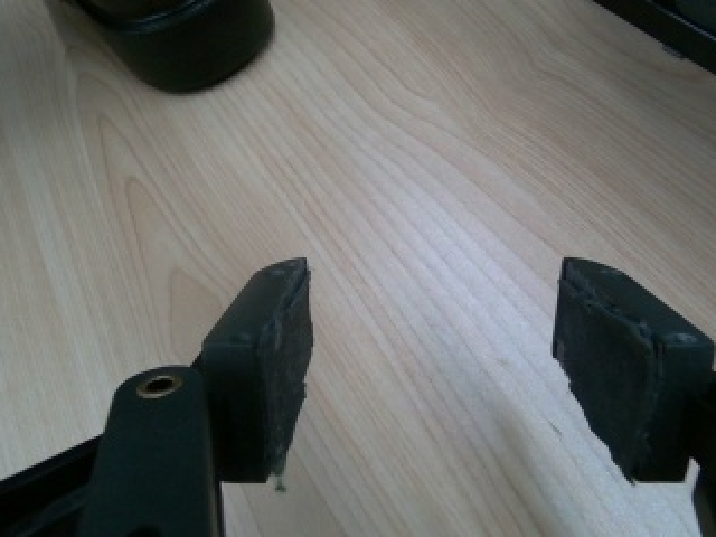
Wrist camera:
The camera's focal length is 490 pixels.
Q: Can you see whether pixel 551,439 or pixel 316,388 is farther from the camera?
A: Between pixel 316,388 and pixel 551,439, the one that lies farther from the camera is pixel 316,388.
Q: How far into the scene is pixel 245,104, counting from the camera?
A: The distance between the lens and pixel 245,104 is 23.6 cm.
Q: If I'm looking through this camera, how far away is pixel 688,408?
A: Pixel 688,408 appears at a camera distance of 6.5 cm.
Q: Give the depth of pixel 596,204 relative to the camera.
A: By my estimate, pixel 596,204 is 17.4 cm from the camera.
Q: Given pixel 652,227 and pixel 609,115, return the one closer to the camera.
A: Out of pixel 652,227 and pixel 609,115, closest to the camera is pixel 652,227.
